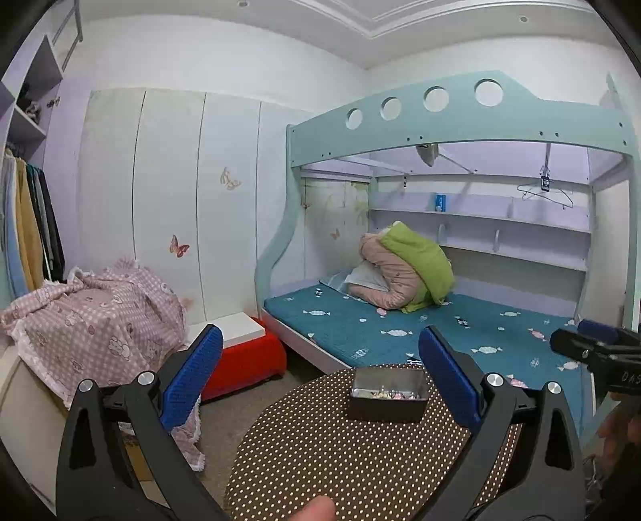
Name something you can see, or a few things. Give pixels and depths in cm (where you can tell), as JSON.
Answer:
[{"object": "grey metal tin", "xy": [388, 400], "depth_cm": 36.3}, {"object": "pink checked cloth", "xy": [92, 317]}]

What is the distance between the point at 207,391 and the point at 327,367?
0.684m

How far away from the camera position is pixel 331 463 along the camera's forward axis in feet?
0.954

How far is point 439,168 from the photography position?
1.687 m

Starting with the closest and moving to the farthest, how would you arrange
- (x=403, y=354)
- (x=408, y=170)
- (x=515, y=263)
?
1. (x=403, y=354)
2. (x=515, y=263)
3. (x=408, y=170)

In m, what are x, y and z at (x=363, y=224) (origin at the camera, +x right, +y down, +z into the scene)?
(0.393, -0.309, 2.233)

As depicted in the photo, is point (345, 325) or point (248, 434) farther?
point (345, 325)

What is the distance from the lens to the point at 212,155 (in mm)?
1296

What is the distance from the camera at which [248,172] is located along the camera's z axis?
4.825 ft

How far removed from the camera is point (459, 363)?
0.078m

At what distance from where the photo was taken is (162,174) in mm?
1124

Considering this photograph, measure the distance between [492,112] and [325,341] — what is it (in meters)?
1.260

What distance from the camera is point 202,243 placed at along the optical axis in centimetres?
135.9

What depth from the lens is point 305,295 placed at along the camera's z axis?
1776mm

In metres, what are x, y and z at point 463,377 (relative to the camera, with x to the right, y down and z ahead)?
(0.052, 0.044, 0.071)

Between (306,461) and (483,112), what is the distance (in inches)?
43.74

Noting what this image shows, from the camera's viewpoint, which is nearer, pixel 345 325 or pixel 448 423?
pixel 448 423

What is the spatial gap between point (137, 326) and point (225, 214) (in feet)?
3.100
